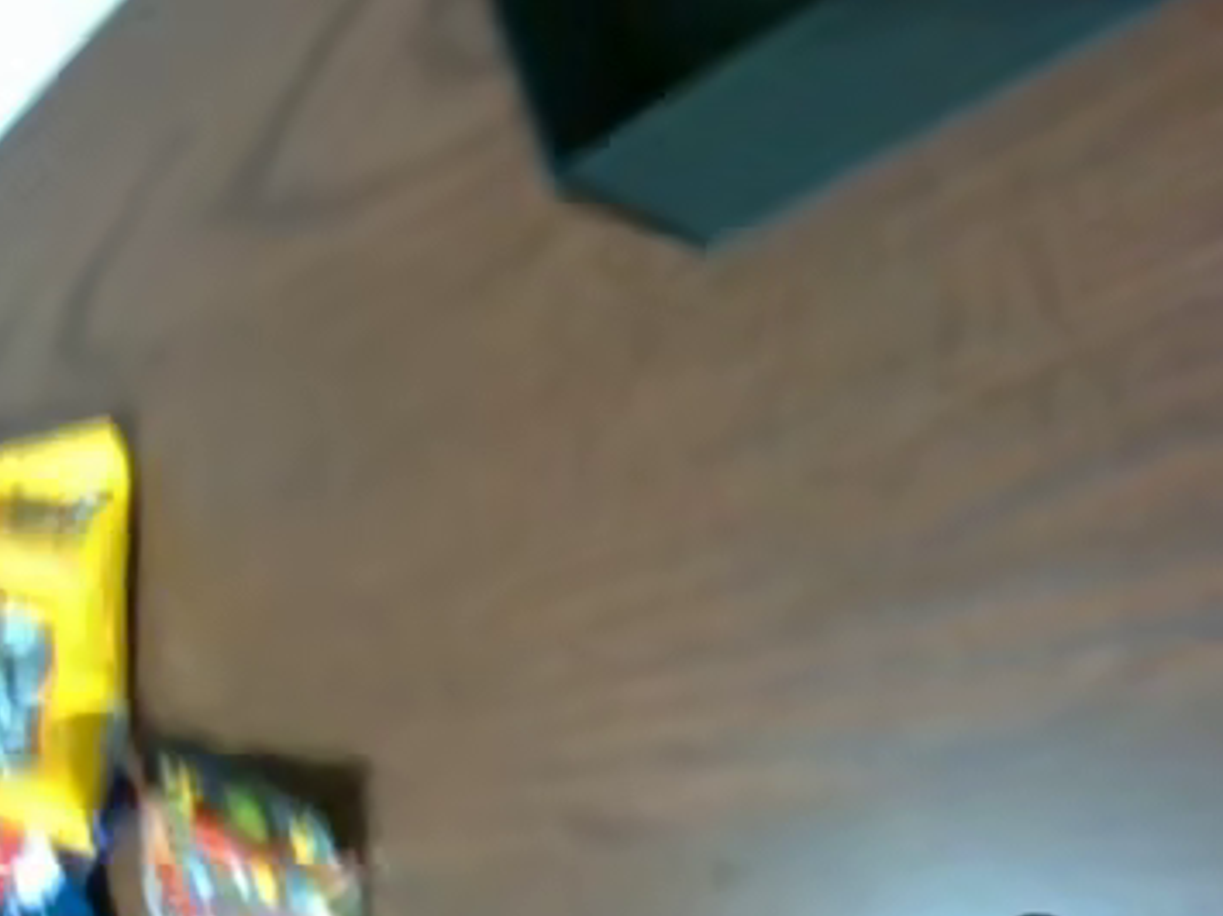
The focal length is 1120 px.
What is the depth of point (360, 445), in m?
0.377
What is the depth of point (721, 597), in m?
0.308
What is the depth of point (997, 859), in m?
0.274
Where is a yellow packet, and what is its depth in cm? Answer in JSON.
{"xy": [22, 501], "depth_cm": 45.0}
